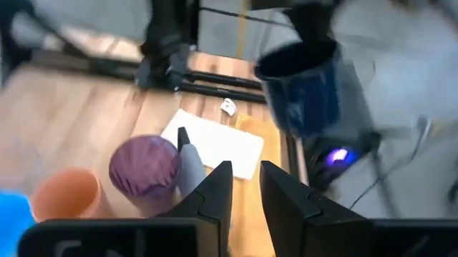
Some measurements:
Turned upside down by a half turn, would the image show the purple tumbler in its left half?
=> no
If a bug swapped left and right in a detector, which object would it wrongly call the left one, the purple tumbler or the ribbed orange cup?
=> the purple tumbler
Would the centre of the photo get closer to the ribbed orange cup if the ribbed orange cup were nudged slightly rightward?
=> yes
